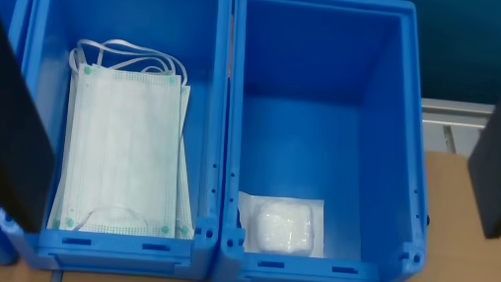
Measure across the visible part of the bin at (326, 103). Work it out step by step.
Real span ~ 14.8 cm
Edge pixels: (228, 138), (422, 152)
Apparent span = sqrt((422 - 228)**2 + (152 - 138)**2) = 195 px
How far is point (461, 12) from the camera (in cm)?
69.3
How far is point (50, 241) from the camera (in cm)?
46.4
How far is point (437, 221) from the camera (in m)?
0.60
